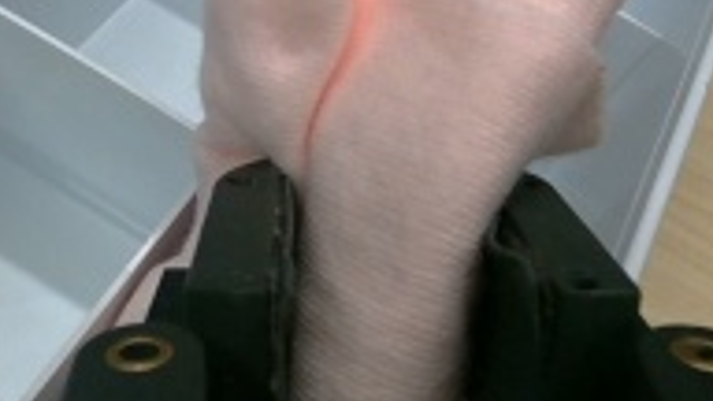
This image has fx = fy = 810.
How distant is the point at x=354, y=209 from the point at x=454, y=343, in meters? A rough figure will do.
~0.02 m
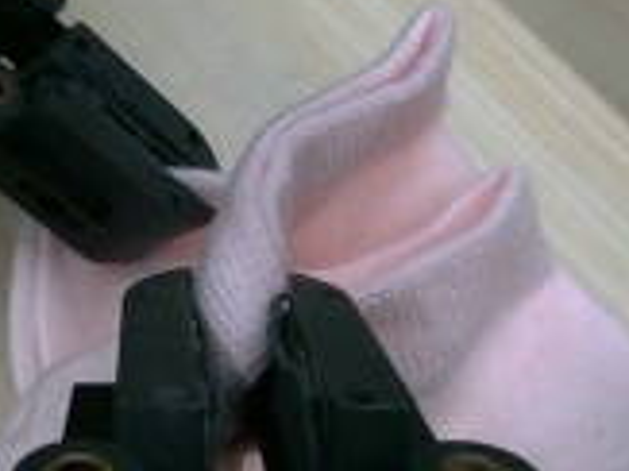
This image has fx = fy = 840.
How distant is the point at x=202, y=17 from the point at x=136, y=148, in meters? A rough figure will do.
~0.06 m
